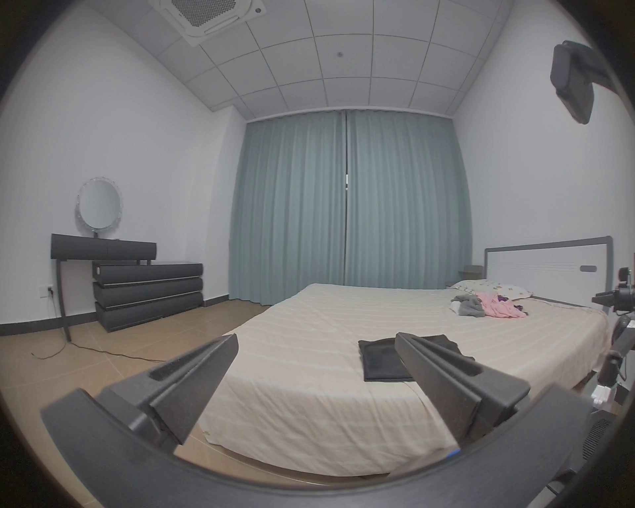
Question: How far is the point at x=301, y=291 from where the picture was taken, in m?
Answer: It's about 1.354m away.

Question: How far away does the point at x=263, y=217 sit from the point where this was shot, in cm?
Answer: About 224.7cm.

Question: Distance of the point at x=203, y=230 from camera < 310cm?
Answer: yes

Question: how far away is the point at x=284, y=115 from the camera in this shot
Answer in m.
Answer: Its depth is about 2.218m.

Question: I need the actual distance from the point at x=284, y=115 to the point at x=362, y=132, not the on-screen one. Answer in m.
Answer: Estimated: 1.256m.

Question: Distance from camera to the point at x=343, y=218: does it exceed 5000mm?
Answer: no

